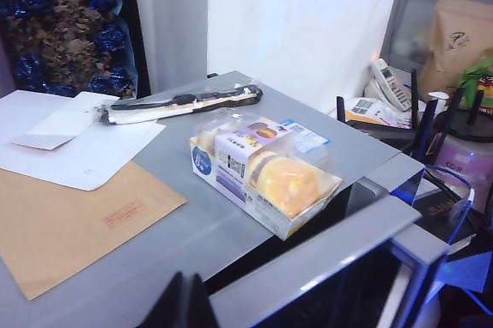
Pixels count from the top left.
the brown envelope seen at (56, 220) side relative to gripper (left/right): Left.
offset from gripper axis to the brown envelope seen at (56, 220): Left: 13 cm / down: 15 cm.
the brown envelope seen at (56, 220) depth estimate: 33 cm.
